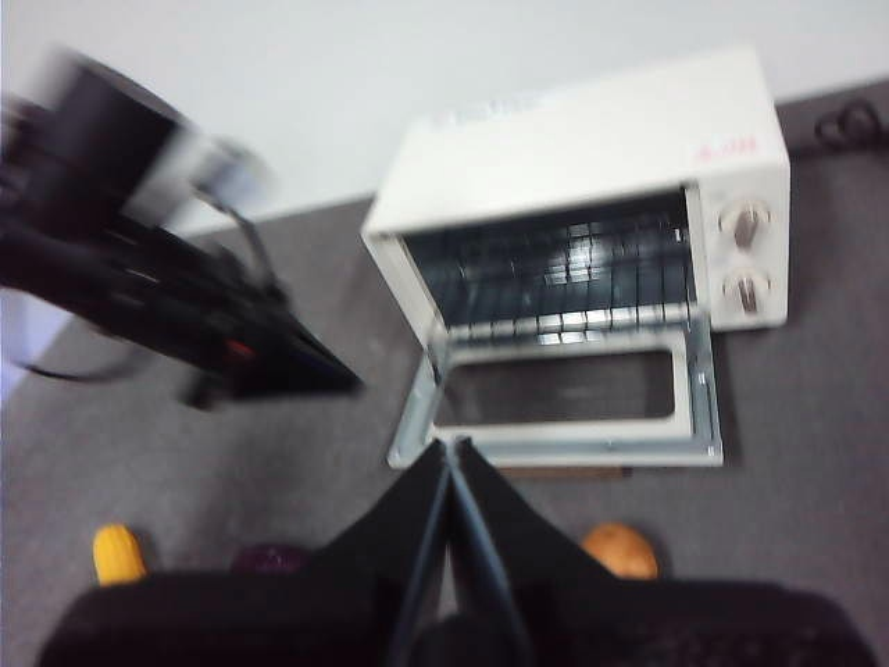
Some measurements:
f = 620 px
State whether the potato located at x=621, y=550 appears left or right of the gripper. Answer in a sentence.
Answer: From the hand's current position, the potato located at x=621, y=550 is to the right.
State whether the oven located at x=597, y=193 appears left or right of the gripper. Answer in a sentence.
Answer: From the hand's current position, the oven located at x=597, y=193 is to the right.
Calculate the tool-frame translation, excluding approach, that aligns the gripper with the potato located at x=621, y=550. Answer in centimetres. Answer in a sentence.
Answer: To line the gripper up with the potato located at x=621, y=550 in its own frame, it should move 12.0 cm to the right and 23.9 cm down.
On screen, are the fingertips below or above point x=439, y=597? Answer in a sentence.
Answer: In the image, the fingertips are above point x=439, y=597.
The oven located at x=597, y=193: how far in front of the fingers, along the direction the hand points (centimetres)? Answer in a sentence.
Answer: Looking down the gripper's axis, the fingertips are behind the oven located at x=597, y=193 by 38.9 cm.
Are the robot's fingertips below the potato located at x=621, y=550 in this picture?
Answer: No.
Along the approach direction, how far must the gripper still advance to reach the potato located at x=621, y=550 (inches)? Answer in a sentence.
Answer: In the pointing direction, the distance still to close between the jaws and the potato located at x=621, y=550 is 9.8 in.
